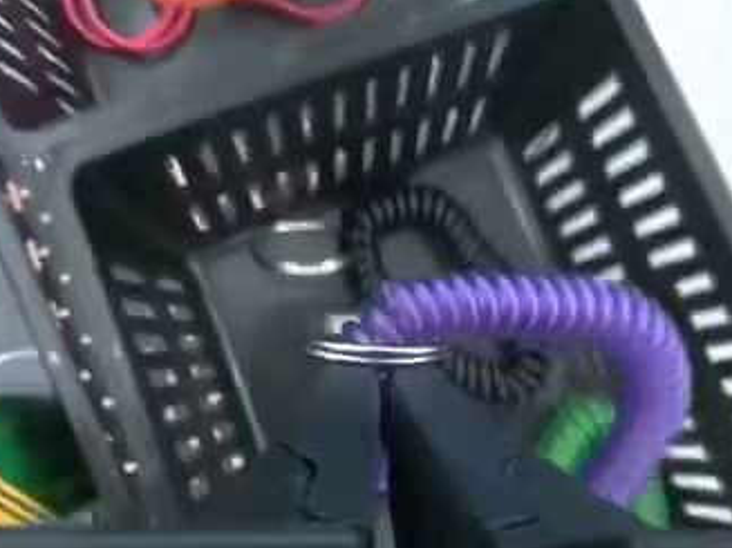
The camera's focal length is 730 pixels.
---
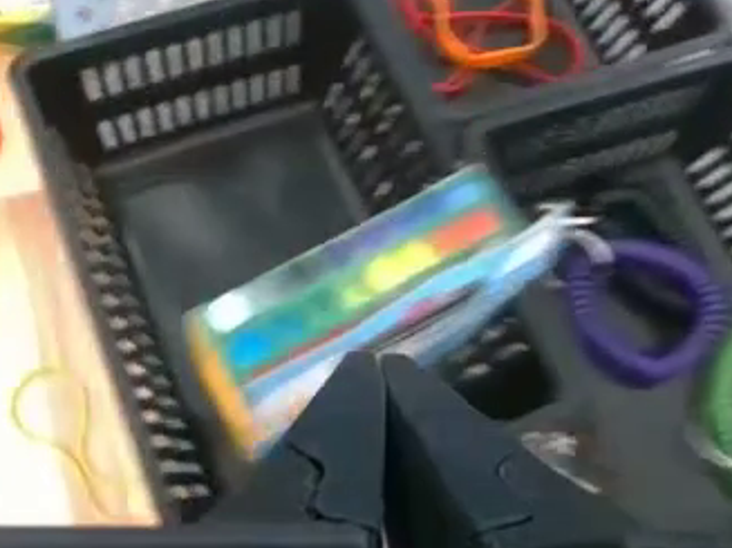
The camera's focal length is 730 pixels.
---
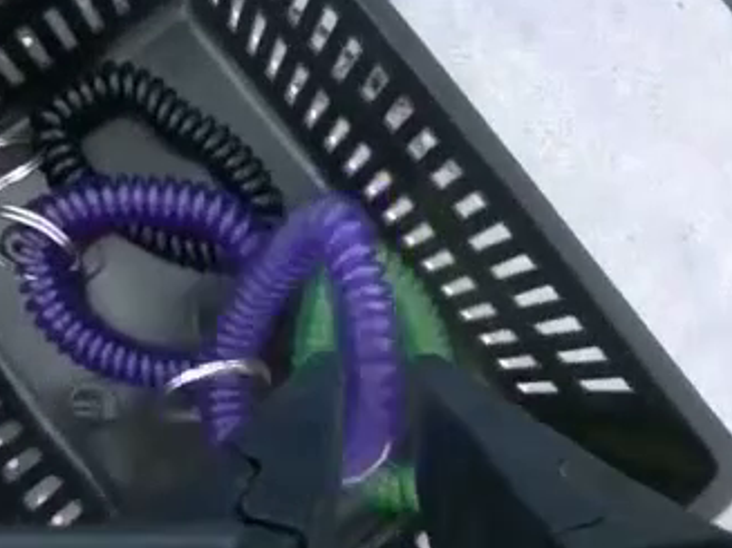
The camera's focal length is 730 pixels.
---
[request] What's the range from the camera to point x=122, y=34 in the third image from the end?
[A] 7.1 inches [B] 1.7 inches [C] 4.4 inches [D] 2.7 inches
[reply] A
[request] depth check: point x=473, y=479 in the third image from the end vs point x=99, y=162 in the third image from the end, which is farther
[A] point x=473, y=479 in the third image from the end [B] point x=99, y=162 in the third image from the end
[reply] B
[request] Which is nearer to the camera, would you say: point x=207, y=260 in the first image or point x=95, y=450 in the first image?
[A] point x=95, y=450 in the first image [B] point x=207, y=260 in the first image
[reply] A
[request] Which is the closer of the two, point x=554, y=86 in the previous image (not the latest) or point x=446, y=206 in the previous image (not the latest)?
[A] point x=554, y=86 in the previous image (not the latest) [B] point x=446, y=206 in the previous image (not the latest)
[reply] B
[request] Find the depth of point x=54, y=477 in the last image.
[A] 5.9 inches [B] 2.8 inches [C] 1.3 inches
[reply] A
